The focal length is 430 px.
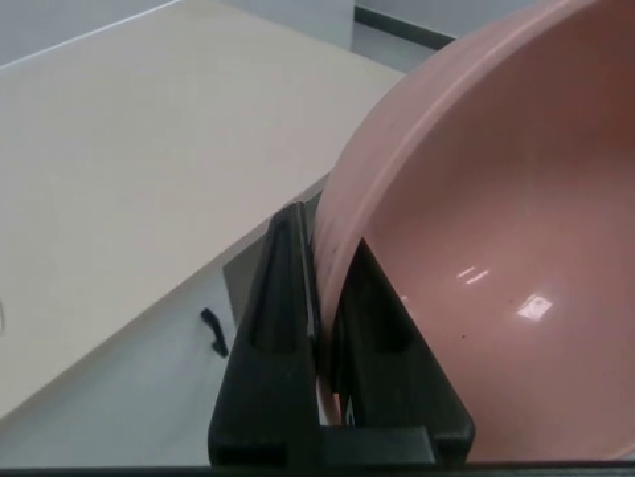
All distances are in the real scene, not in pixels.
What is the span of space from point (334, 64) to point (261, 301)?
78.1cm

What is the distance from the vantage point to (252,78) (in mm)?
731

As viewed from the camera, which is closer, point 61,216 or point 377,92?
point 61,216

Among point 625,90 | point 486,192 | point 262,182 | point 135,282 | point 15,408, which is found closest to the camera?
point 625,90

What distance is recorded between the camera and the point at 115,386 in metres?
0.448

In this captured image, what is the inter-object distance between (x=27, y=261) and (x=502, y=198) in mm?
463

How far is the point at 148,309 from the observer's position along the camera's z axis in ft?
1.342

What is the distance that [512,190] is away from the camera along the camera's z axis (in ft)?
0.503

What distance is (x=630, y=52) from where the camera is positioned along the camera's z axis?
0.115 meters

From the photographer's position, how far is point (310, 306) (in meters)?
0.086

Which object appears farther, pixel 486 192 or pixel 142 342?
pixel 142 342

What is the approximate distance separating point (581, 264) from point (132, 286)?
38.5 centimetres

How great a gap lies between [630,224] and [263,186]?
1.421 ft

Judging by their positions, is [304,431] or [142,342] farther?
[142,342]

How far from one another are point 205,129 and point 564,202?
544 mm

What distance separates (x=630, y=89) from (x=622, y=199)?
0.040 m

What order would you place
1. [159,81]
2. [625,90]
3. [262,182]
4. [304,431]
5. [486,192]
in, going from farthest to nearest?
[159,81] > [262,182] > [486,192] > [625,90] > [304,431]

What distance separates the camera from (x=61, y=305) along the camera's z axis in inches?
15.65

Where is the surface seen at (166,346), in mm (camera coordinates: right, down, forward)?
(-179, 127, 490)

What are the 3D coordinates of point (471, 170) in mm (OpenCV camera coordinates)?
(49, -22, 144)

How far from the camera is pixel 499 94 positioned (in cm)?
12.4

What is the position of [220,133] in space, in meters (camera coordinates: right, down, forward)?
(-0.142, -0.151, 0.616)

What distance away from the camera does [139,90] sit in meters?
0.676
